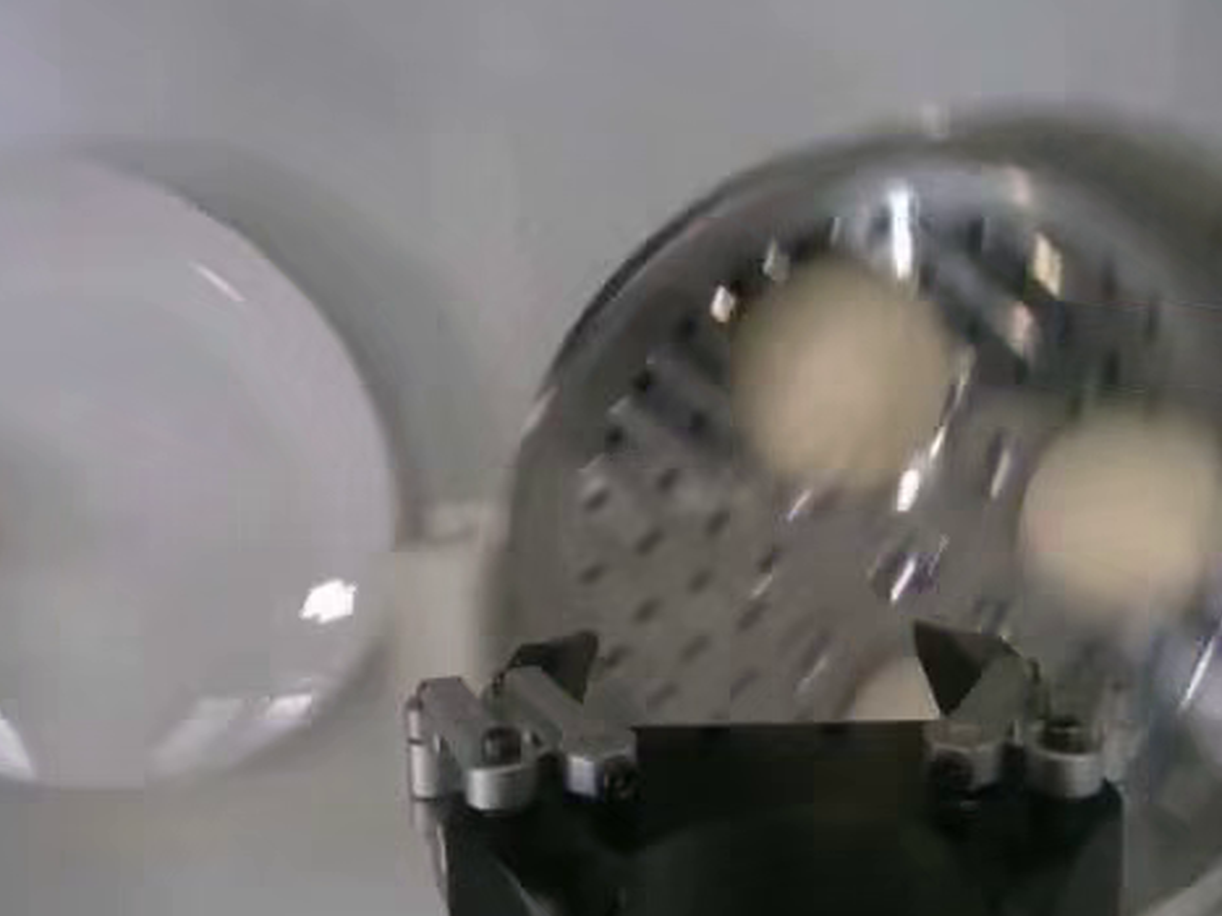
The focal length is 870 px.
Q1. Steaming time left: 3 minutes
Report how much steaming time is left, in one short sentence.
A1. There are 3 minutes of steaming time left.

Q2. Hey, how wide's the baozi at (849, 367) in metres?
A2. About 0.075 metres.

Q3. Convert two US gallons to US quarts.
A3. 8 quarts

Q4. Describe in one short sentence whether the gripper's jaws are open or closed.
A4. The gripper's jaws are open.

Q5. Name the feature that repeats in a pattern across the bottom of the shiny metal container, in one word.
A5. Holes

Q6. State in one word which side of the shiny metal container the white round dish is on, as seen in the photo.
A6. Left

